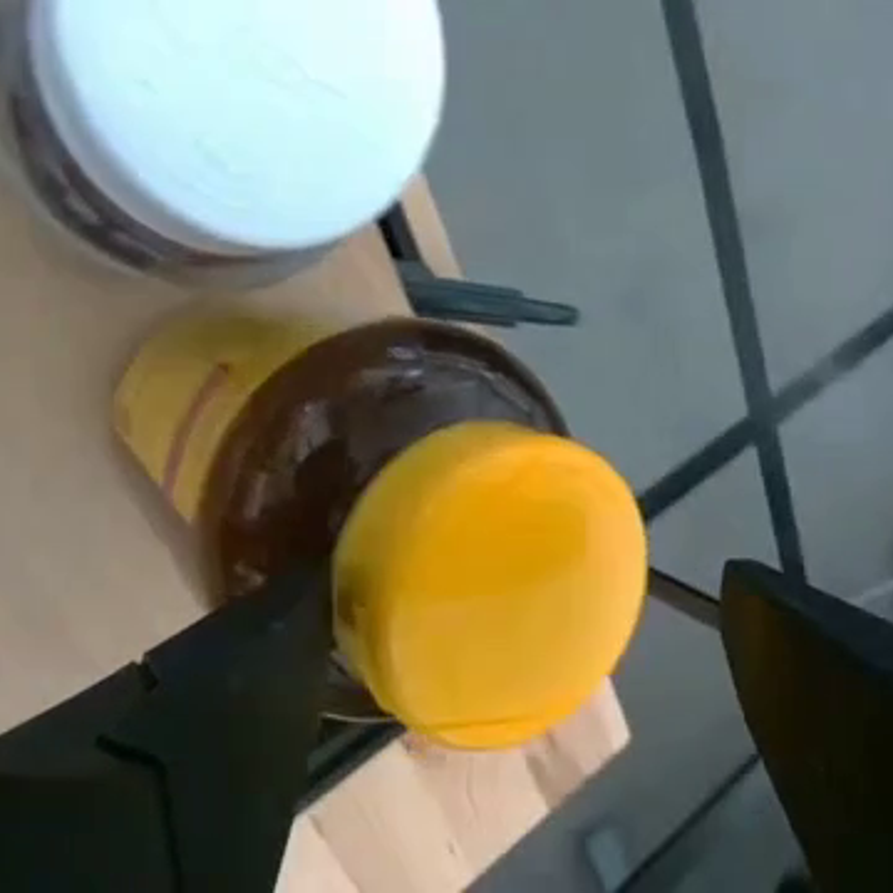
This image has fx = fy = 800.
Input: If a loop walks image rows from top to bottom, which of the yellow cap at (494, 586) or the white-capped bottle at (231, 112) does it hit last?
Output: The yellow cap
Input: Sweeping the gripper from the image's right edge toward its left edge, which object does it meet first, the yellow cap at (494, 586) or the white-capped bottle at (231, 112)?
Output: The yellow cap
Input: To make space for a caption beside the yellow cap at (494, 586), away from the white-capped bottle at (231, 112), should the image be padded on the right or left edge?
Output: Right
